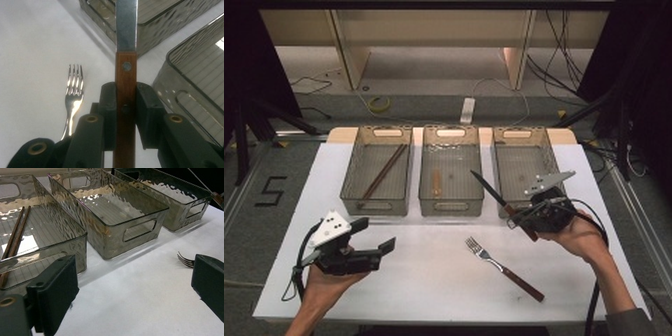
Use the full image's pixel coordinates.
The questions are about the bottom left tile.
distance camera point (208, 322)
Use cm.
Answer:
Approximately 20.6 centimeters.
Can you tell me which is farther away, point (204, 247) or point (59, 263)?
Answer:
Point (204, 247).
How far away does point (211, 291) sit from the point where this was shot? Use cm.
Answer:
Approximately 7.5 centimeters.
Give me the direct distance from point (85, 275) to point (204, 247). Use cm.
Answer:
Approximately 27.4 centimeters.
